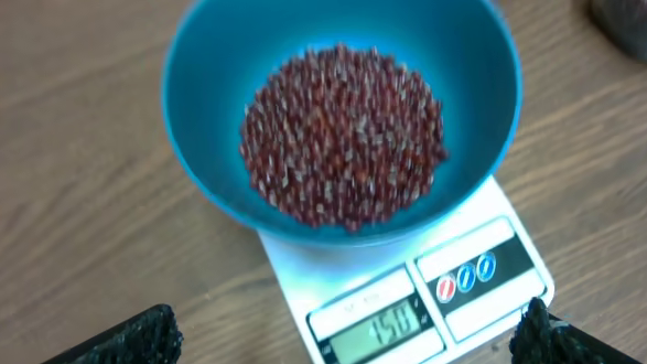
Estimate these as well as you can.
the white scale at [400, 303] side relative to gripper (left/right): Right.
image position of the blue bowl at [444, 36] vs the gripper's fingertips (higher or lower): Higher.
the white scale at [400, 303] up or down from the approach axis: Down.
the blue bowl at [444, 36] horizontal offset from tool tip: 5.3 cm right.
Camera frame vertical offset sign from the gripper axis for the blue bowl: Up.
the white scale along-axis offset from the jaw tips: 9.5 cm.
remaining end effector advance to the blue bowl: 15.6 cm.
